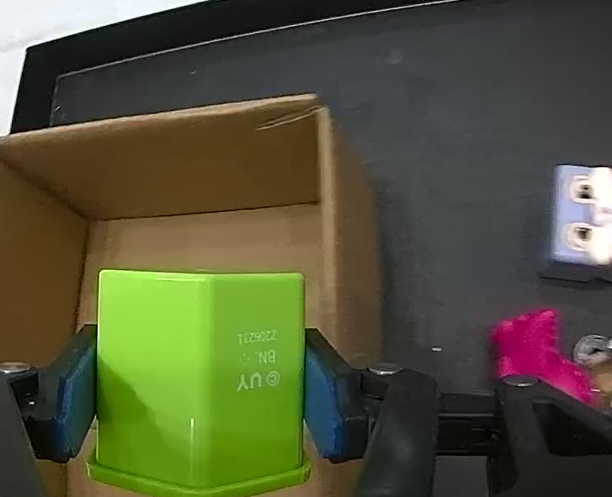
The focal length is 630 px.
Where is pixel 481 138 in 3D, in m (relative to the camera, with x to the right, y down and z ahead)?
(0.089, -0.053, 0.303)

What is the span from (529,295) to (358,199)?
0.338 ft

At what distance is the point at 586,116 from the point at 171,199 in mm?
214

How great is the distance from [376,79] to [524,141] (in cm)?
8.4

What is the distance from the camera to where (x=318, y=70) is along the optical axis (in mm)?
331

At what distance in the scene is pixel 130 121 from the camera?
23.1cm

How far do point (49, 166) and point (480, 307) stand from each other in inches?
8.07

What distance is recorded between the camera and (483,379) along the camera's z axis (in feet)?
0.899

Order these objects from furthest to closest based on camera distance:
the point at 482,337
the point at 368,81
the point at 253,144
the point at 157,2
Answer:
the point at 157,2 > the point at 368,81 > the point at 482,337 > the point at 253,144

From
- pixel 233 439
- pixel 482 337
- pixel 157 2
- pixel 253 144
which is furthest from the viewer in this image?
pixel 157 2

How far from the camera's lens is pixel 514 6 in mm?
316

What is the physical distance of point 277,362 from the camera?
0.119 meters

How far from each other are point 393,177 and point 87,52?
0.199m

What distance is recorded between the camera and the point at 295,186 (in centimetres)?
28.0

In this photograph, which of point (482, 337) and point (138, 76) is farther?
point (138, 76)

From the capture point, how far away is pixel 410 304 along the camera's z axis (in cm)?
29.0

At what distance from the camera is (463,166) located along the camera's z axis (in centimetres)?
30.2

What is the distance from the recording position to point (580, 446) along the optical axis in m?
0.082

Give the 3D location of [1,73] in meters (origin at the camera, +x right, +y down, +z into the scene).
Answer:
(-0.212, -0.122, 0.390)

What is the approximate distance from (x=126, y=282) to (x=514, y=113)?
0.804 ft

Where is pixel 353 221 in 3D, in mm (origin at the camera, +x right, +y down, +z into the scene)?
(18, -10, 231)

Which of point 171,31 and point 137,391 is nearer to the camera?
point 137,391

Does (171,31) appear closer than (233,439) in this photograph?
No
